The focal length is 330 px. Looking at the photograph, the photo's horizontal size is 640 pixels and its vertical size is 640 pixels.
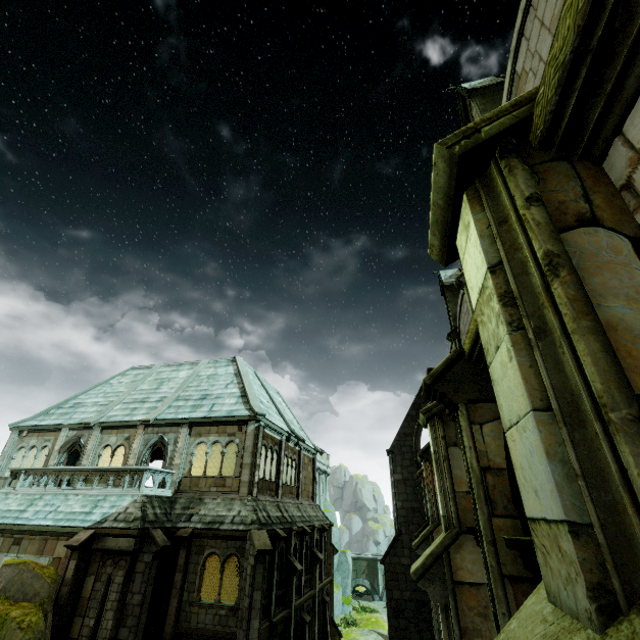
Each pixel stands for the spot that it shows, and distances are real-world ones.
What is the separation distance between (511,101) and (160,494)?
20.4m

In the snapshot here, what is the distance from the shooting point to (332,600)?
966 inches

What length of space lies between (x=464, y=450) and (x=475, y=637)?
11.5ft

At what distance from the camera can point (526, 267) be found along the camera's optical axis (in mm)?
1596

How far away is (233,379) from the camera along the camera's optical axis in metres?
23.2

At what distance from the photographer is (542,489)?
132 centimetres

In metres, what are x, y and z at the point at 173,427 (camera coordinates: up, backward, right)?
(-6.55, -19.75, -8.98)

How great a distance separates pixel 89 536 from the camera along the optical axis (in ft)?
45.5

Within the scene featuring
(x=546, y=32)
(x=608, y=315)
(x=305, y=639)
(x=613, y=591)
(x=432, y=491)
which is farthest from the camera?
(x=305, y=639)

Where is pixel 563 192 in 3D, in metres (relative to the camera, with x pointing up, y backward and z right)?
(0.65, -1.69, 1.25)

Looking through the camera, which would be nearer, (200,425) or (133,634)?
(133,634)

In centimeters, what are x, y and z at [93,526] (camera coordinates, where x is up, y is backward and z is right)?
(-914, -1428, -1005)

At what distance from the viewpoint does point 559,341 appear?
136 centimetres

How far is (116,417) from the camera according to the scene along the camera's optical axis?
21132mm

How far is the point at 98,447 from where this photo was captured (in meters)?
20.4

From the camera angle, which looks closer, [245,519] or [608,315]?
[608,315]

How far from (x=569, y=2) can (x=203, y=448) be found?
36253 millimetres

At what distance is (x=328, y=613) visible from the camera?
882 inches

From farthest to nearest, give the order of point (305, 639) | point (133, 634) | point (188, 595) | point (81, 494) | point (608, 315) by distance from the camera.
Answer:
point (305, 639), point (81, 494), point (188, 595), point (133, 634), point (608, 315)

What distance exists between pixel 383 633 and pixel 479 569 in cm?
3487

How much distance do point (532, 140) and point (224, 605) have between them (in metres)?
18.5

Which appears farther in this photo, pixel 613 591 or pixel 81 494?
pixel 81 494

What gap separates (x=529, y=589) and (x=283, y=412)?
23875 mm
